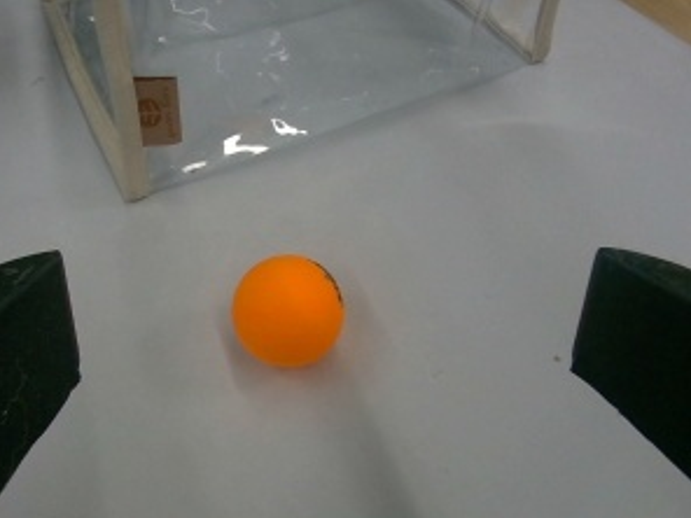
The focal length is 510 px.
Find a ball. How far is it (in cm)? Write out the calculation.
Pixel: (288, 309)
Edges: (232, 311), (344, 311)
Span in pixels = 344 - 232 = 112 px
True span ≈ 3.9 cm
Depth = focal length · true span / span in pixels = 510 · 3.9 / 112 = 17.8 cm
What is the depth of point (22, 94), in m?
0.295
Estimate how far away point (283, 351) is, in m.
0.173
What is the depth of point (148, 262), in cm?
22.3
